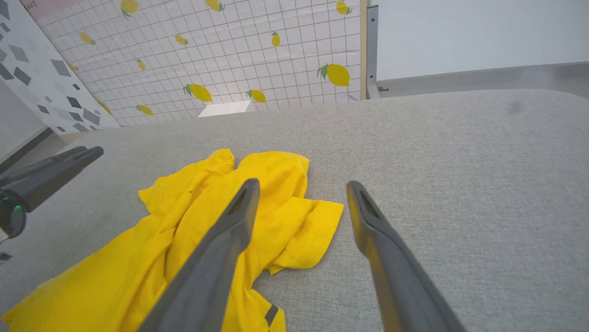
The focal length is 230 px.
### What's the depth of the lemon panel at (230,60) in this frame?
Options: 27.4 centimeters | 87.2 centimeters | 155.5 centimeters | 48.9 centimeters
87.2 centimeters

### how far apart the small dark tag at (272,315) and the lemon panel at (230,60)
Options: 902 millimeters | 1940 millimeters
902 millimeters

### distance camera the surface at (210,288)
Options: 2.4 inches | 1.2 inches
2.4 inches

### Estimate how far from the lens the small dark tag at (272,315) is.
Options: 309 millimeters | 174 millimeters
174 millimeters

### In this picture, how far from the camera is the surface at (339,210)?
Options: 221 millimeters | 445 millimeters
221 millimeters

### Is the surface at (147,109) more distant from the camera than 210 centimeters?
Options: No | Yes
No

